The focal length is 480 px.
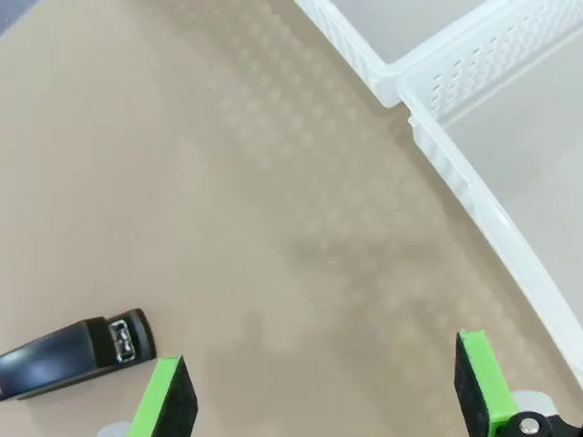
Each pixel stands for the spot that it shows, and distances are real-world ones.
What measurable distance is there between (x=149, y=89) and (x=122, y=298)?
0.14 metres

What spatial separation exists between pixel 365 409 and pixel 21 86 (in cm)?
34.1

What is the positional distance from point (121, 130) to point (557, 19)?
0.941 feet

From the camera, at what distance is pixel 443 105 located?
25.1 centimetres

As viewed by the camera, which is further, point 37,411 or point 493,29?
point 37,411

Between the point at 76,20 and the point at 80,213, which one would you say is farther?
the point at 76,20

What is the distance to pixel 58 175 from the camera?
1.023 ft

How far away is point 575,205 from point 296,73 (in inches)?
7.41

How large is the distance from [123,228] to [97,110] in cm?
8.8

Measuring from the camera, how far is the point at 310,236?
0.904ft

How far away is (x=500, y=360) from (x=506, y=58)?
0.563ft

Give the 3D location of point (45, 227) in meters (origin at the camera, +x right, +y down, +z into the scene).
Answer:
(-0.172, 0.006, 0.308)

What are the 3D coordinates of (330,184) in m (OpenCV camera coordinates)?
(0.023, -0.020, 0.278)

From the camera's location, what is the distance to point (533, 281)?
0.18 metres

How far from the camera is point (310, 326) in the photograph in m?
0.27

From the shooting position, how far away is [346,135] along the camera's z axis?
28.0cm

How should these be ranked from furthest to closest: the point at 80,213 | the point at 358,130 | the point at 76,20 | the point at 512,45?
the point at 76,20
the point at 80,213
the point at 358,130
the point at 512,45

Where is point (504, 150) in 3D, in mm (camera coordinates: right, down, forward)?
(124, -40, 260)

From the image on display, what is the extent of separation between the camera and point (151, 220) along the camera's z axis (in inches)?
11.58

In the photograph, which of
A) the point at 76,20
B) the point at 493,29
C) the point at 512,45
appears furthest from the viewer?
the point at 76,20

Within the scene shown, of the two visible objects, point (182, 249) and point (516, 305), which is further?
point (182, 249)

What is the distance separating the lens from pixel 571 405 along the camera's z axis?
23.5 centimetres

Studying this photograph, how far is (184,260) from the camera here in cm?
28.7
